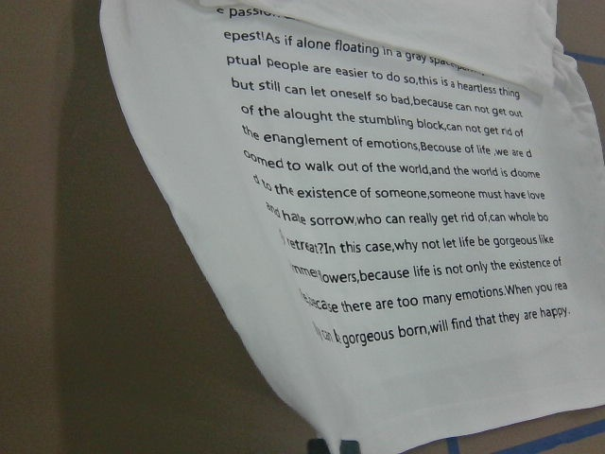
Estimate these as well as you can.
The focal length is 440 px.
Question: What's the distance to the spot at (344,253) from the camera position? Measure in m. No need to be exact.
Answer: Its depth is about 0.34 m.

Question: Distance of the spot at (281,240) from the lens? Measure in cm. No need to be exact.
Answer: Roughly 32 cm.

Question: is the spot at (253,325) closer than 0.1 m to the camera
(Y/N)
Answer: N

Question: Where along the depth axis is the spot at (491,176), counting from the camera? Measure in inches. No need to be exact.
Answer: It's 17 in away.

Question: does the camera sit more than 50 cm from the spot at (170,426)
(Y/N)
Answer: N

